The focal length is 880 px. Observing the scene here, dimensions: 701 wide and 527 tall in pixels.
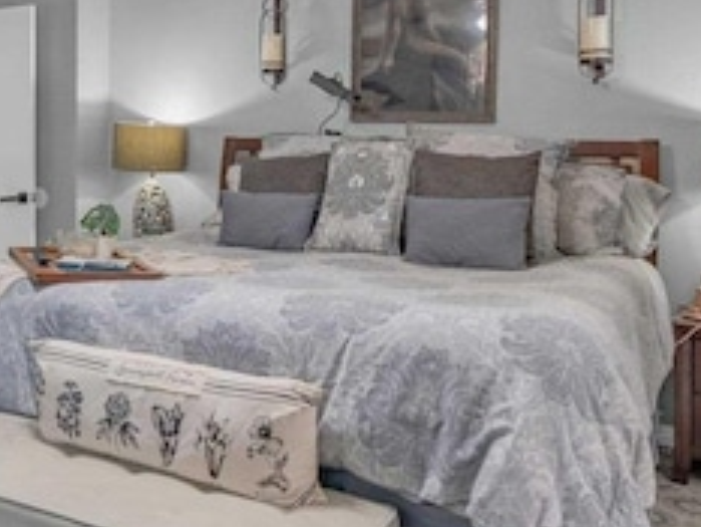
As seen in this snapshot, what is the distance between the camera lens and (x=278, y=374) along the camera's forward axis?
2.34 metres

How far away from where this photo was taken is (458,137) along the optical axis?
13.8ft

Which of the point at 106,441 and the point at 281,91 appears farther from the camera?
the point at 281,91

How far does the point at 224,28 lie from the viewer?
4.88 meters

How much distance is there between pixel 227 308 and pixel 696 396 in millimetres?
2127

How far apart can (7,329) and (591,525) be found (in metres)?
1.65

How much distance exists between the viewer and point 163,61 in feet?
16.6

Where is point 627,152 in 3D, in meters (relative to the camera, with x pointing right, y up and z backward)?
(1.16, 0.52, -4.22)

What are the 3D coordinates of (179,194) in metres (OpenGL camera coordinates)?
(-1.01, 0.41, -5.09)

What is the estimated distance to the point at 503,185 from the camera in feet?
12.1

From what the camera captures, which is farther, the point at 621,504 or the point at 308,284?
the point at 308,284

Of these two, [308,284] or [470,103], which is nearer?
[308,284]

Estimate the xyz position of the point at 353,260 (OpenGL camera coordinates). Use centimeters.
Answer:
(-1, 2, -348)

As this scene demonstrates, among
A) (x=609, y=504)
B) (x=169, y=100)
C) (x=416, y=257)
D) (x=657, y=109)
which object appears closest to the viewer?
(x=609, y=504)

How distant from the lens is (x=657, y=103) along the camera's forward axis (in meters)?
4.23

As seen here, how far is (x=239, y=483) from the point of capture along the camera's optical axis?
215cm

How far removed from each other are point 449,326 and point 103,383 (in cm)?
88

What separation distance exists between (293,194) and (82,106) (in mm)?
1838

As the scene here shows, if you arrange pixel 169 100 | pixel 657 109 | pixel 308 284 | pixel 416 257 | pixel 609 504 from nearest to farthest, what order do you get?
pixel 609 504 < pixel 308 284 < pixel 416 257 < pixel 657 109 < pixel 169 100

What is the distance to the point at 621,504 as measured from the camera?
2.19 metres

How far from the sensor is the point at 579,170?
396 cm

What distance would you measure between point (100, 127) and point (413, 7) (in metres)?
2.01

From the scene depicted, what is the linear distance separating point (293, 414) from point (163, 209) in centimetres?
298
